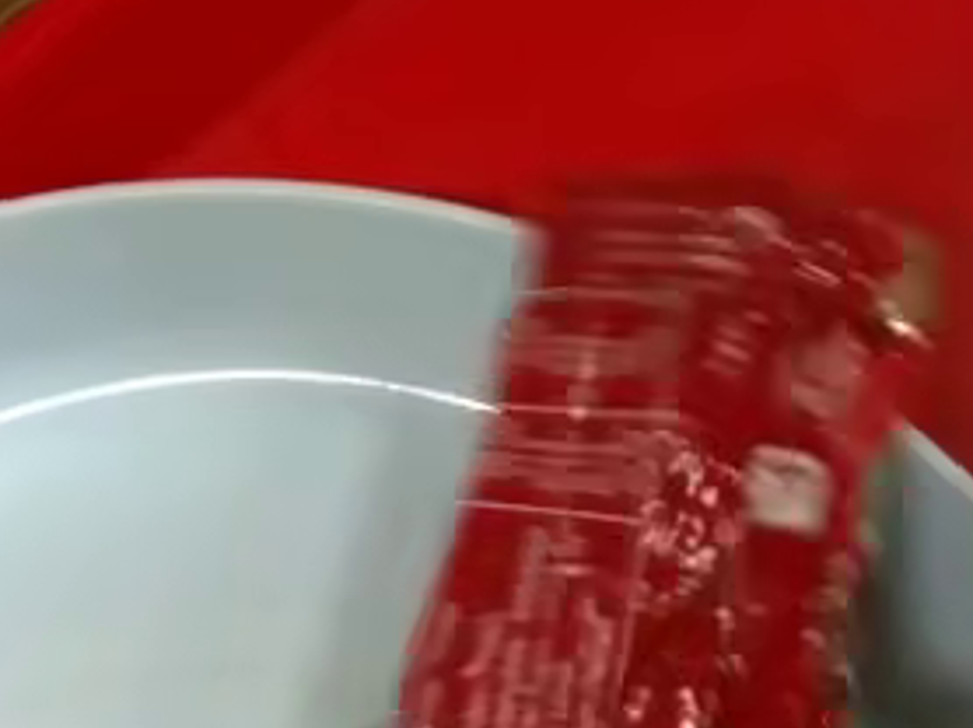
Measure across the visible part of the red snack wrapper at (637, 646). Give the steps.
Actual size ≈ 3.1 cm
Endpoints: (431, 602), (841, 691)
Size in the image = √((841 − 431)² + (691 − 602)²) = 420 px
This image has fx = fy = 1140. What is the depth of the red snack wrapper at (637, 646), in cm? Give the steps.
Depth = focal length × actual size / size in the image = 1140 × 3.1 / 420 = 8.4 cm
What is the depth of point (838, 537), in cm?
8.7
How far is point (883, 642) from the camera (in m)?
0.099
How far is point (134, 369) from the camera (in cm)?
11.1
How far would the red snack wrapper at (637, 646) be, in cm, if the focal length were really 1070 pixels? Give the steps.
Depth = focal length × actual size / size in the image = 1070 × 3.1 / 420 = 7.9 cm
